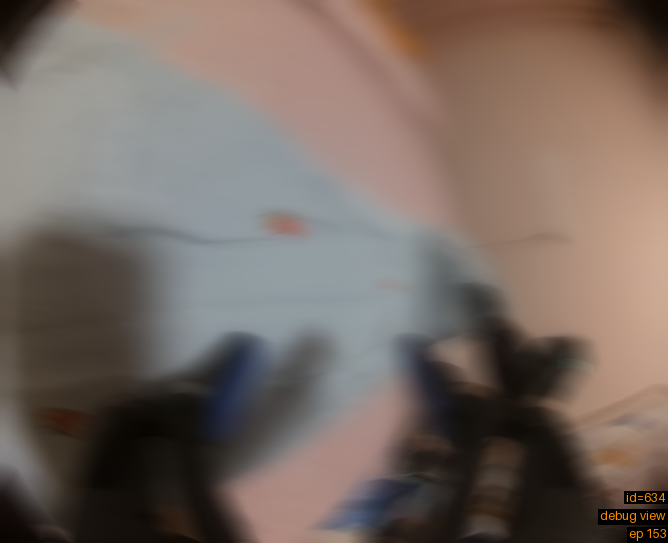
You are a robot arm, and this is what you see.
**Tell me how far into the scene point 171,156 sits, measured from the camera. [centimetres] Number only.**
9.2

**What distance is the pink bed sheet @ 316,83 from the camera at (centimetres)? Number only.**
20.6

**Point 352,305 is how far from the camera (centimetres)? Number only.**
19.1

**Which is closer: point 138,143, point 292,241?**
point 138,143

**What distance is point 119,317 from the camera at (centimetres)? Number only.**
7.0

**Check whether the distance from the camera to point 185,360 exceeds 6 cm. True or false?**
True

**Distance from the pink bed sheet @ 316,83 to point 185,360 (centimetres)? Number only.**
26.0

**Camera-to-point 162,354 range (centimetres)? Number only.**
8.2

